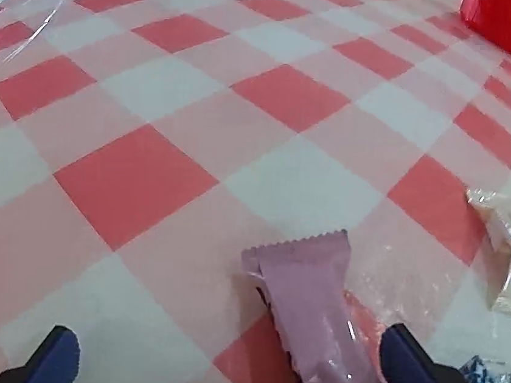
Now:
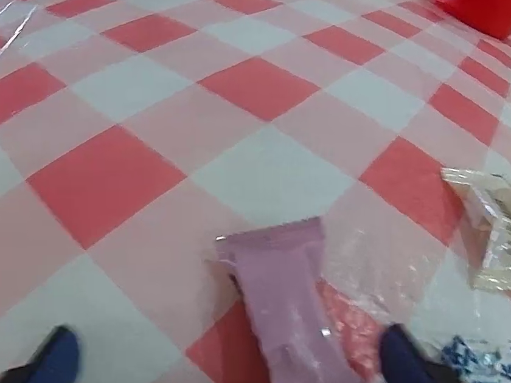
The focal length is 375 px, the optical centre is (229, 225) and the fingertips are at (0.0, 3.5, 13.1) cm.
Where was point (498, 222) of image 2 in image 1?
out of view
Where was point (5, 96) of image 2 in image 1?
[32, 88]
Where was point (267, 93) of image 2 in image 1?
[298, 102]
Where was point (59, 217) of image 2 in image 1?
[87, 215]
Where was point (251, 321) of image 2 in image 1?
[280, 335]
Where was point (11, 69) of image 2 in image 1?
[38, 60]
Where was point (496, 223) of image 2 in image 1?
out of view
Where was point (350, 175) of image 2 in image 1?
[378, 191]
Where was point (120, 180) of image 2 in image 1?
[150, 181]
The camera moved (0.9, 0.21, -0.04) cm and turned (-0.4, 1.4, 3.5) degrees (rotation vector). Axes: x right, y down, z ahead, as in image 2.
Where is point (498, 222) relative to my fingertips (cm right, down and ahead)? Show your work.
In image 1: out of view, so can't triangulate
Depth ≈ 14.1 cm
Right of the camera ≈ 12.4 cm
Down from the camera ≈ -0.2 cm
Offset = (right, down, depth) - fingertips = (12.4, -0.2, 14.1) - (0.0, 3.5, 13.1) = (12.4, -3.7, 1.0) cm
Is that point where the fingertips would close? no
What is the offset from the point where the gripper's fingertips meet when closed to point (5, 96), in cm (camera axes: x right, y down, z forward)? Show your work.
In image 1: (32, 88)
Lens distortion: too large to triangulate
Depth ≈ 20.0 cm
Right of the camera ≈ -14.5 cm
Down from the camera ≈ -8.3 cm
Offset = (right, down, depth) - fingertips = (-14.5, -8.3, 20.0) - (0.0, 3.5, 13.1) = (-14.5, -11.8, 6.9) cm
Is that point where the fingertips would close? no
